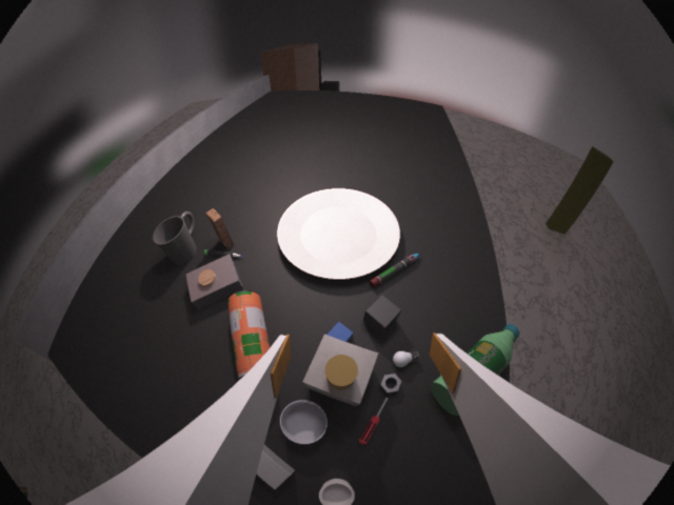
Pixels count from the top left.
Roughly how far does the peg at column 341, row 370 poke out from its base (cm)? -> 4.5 centimeters
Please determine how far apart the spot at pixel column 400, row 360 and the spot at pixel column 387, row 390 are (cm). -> 4.7 centimeters
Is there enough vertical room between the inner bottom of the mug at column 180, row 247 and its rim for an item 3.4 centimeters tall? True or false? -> True
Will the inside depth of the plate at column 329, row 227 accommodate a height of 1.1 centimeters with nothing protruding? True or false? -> True
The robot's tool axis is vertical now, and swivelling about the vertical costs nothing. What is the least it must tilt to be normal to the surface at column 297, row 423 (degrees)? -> 0 degrees
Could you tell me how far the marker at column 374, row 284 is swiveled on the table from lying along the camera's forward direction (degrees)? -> 56 degrees
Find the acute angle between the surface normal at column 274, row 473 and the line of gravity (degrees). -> 0 degrees
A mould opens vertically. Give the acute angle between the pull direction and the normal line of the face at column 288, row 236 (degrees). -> 22 degrees
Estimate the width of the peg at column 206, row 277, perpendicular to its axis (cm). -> 3.2 centimeters
